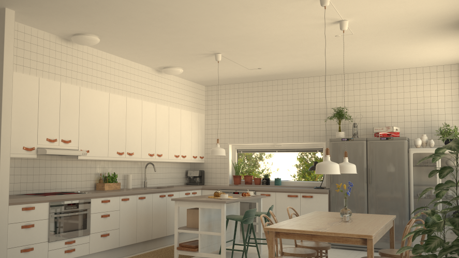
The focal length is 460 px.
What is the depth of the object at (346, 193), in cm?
476.5
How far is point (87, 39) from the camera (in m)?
5.701
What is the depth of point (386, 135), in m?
7.193
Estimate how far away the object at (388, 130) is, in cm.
724.3
